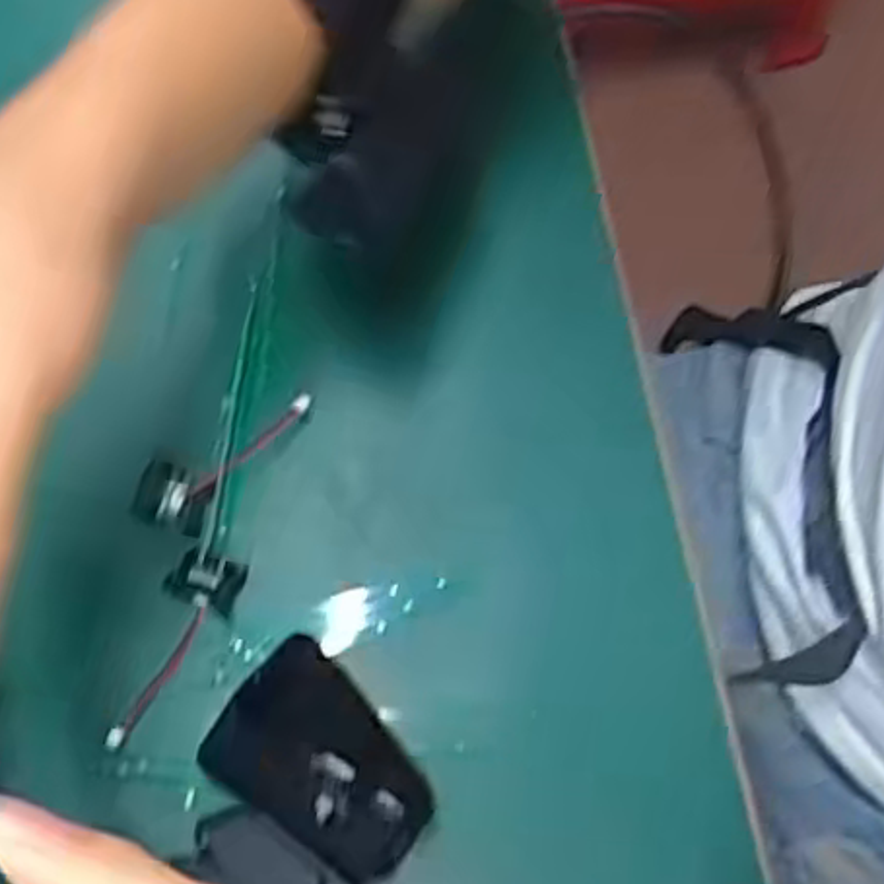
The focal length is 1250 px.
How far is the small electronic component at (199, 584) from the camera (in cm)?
40.7
